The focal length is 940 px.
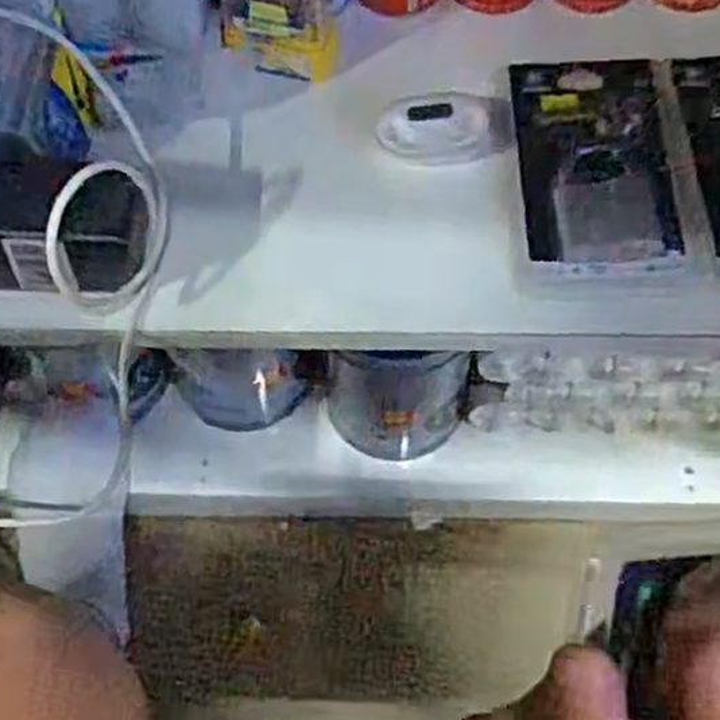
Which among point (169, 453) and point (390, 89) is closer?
point (390, 89)

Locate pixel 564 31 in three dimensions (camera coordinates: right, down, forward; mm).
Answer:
(122, -197, 572)

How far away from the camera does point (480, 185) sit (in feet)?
1.687

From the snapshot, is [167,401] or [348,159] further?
[167,401]

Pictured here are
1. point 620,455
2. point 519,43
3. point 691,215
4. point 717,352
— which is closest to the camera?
point 691,215

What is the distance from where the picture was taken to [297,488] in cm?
79.5

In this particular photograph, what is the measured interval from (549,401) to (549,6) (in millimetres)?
294

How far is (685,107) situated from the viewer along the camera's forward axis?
52.8 centimetres

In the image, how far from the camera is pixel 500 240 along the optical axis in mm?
503

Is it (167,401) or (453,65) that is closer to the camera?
(453,65)

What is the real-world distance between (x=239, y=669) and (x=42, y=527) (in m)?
0.201

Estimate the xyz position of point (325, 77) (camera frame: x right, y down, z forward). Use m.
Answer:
(-0.020, -0.165, 0.554)

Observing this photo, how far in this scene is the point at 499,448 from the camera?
77.5cm

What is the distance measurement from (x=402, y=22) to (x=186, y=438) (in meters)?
0.384

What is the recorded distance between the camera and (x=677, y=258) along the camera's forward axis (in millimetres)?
491

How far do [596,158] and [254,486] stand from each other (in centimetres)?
41.3

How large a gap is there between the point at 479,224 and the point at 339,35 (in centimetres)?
15.4

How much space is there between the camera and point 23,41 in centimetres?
48.7

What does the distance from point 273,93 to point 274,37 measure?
0.032 meters

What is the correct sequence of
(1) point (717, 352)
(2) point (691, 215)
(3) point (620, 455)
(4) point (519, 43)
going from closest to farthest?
(2) point (691, 215) → (4) point (519, 43) → (1) point (717, 352) → (3) point (620, 455)

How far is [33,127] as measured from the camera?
1.611ft

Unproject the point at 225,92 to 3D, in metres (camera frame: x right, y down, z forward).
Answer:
(-0.079, -0.156, 0.551)

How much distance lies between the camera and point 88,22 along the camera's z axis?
1.699ft
